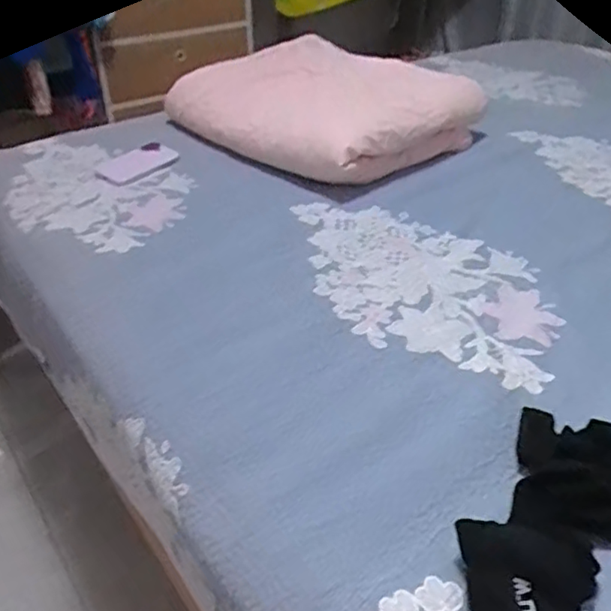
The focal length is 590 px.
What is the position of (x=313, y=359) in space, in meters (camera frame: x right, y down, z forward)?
(0.009, 0.059, 0.640)

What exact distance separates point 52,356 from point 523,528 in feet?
2.339

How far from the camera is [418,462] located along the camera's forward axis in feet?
1.734

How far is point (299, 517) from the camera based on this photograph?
501mm

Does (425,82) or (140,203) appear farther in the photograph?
(425,82)

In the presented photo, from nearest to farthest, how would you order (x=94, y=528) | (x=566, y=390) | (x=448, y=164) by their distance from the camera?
(x=566, y=390), (x=448, y=164), (x=94, y=528)

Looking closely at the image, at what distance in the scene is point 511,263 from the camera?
0.805 metres

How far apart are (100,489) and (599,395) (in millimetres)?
1138

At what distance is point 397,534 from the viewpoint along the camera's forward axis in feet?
1.553

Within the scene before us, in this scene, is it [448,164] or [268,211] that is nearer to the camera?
[268,211]

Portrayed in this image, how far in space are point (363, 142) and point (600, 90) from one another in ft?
2.471

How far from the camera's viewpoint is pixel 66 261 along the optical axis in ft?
2.707

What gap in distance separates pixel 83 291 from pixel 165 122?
483mm

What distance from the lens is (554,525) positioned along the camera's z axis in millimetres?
457

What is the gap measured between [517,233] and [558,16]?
182.4 cm

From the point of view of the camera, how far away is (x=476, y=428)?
1.840ft

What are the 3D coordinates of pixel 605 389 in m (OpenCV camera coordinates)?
(0.312, 0.088, 0.611)

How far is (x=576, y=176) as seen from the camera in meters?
1.017

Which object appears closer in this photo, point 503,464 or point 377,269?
point 503,464

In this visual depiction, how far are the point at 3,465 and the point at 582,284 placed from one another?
1.228 meters

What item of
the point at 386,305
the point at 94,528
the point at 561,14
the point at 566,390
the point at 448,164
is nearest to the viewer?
the point at 566,390

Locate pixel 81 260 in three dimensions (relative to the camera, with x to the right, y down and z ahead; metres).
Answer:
(-0.310, -0.063, 0.812)

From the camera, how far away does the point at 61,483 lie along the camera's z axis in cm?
134.9
